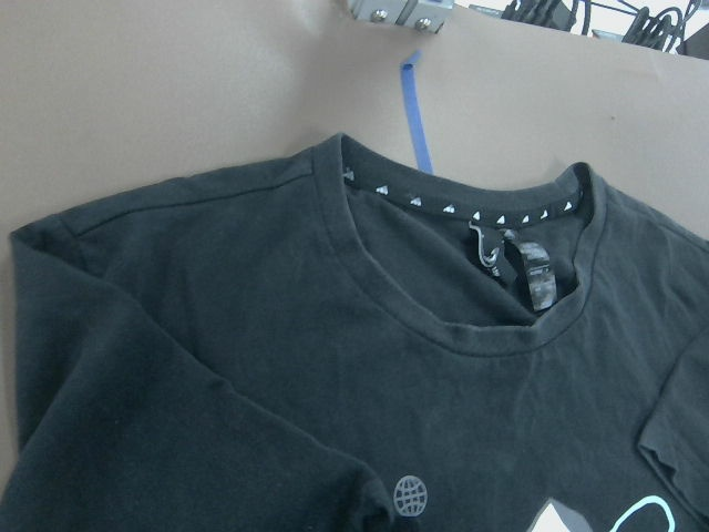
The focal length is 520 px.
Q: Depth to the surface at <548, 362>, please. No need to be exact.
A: 29 centimeters.
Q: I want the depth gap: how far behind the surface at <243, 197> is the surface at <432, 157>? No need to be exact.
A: 6 centimeters.
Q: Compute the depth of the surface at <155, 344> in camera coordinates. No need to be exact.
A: 22 centimeters.
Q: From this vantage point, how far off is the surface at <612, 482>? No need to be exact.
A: 28 centimeters.
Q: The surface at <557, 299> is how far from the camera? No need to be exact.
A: 31 centimeters.
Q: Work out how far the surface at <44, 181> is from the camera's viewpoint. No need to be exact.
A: 22 centimeters.
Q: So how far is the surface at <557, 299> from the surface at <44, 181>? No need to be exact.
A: 28 centimeters.
